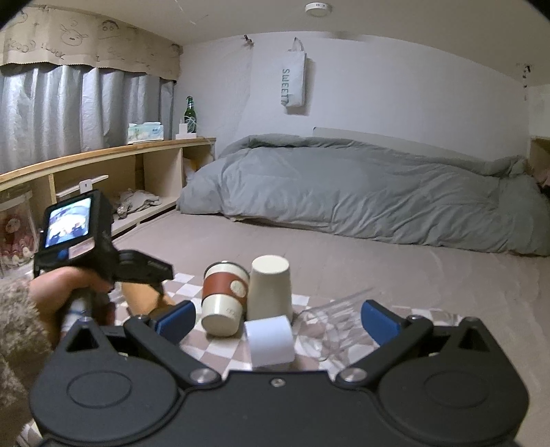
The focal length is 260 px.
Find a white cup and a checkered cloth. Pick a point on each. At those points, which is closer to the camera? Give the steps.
White cup: pixel (270, 289), depth ~ 36.0 cm
Checkered cloth: pixel (222, 354), depth ~ 32.7 cm
Compare the depths: 32.7 < 36.0
Closer: checkered cloth
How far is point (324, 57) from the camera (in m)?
1.088
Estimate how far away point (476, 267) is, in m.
0.727
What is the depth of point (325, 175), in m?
1.025
